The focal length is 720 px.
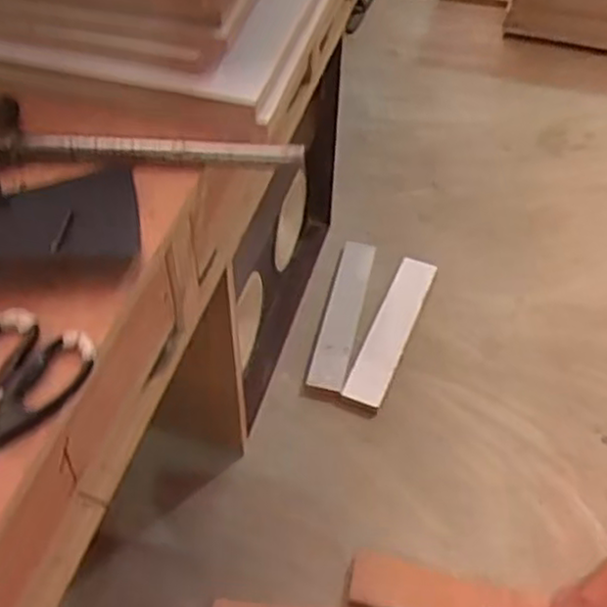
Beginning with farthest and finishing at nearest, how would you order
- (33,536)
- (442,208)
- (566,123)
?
(566,123), (442,208), (33,536)

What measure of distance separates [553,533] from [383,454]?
282 millimetres

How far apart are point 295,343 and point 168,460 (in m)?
0.308

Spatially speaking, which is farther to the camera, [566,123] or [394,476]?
[566,123]

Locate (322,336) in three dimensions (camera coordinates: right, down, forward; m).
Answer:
(0.035, 0.060, 1.326)

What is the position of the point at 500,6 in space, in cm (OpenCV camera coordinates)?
(56.3, -84.9, 209.4)

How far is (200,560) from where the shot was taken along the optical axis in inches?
42.23

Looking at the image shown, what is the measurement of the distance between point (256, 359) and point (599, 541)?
0.610 metres

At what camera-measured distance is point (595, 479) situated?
1175 millimetres

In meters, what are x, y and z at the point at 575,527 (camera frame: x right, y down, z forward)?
(0.413, 0.340, 1.110)

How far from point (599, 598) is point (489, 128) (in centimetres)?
149.8

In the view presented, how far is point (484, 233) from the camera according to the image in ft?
5.044

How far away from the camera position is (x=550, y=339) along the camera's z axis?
137.5cm

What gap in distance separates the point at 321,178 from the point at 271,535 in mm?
679

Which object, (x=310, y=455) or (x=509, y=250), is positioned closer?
(x=310, y=455)

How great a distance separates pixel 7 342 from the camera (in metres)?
0.534

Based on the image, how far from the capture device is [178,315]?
717 mm

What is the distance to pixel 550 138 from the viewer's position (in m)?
1.745

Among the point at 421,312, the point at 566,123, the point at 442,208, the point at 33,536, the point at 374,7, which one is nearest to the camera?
the point at 33,536

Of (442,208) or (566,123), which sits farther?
(566,123)

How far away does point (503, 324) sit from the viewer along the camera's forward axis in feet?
4.580

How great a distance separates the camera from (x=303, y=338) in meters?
1.315

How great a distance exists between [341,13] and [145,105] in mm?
580
